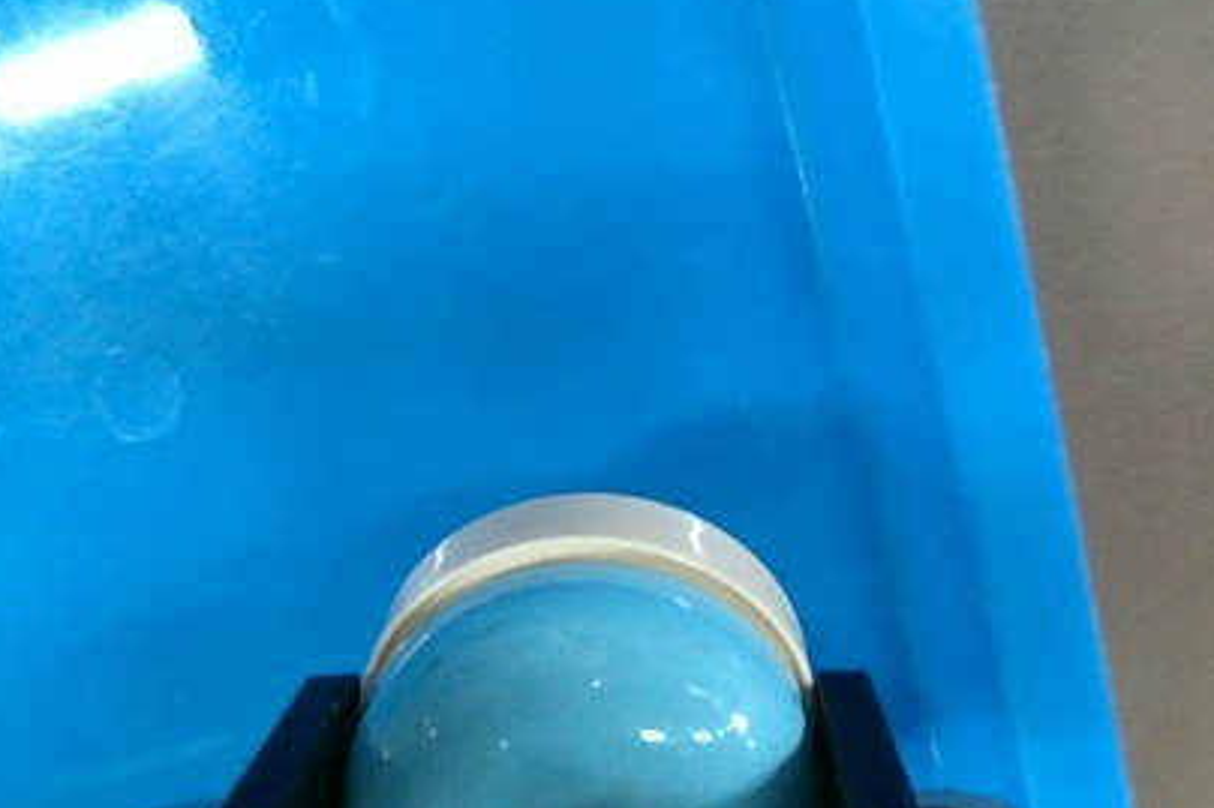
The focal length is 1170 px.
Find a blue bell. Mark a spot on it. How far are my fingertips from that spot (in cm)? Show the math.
Where the fingertips would meet: pixel (585, 722), depth ≈ 16.4 cm
Blue bell: pixel (581, 779), depth ≈ 12.5 cm
Ahead = object depth − fingertip depth = 12.5 − 16.4 = -3.9 cm
Right of the fingertips ≈ 0.2 cm
Down from the fingertips ≈ -0.8 cm
Distance = √(ahead² + right² + down²) = √((-3.9)² + 0.2² + (-0.8)²) = 4.0 cm
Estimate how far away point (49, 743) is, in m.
0.20
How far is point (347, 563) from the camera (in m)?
0.19
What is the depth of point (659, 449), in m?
0.18
